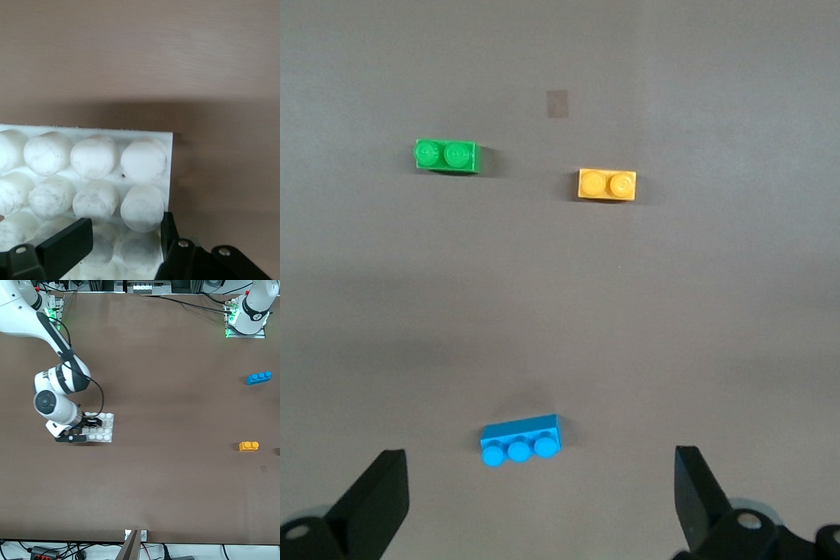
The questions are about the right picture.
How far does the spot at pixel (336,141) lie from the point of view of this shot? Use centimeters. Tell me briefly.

Along the camera's viewing axis, the spot at pixel (336,141) is 52.5 centimeters out.

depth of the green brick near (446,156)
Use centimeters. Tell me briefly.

From where the picture was taken, the green brick near (446,156) is about 48.2 centimeters away.

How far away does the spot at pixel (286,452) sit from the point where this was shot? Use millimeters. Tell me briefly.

Looking through the camera, the spot at pixel (286,452) is about 590 millimeters away.

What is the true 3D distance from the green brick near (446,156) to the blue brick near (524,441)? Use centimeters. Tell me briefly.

Between the green brick near (446,156) and the blue brick near (524,441), the distance is 34.3 centimeters.

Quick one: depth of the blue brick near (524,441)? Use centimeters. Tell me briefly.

The range from the camera to the blue brick near (524,441) is 54.8 centimeters.

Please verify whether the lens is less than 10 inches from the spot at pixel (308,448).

No.

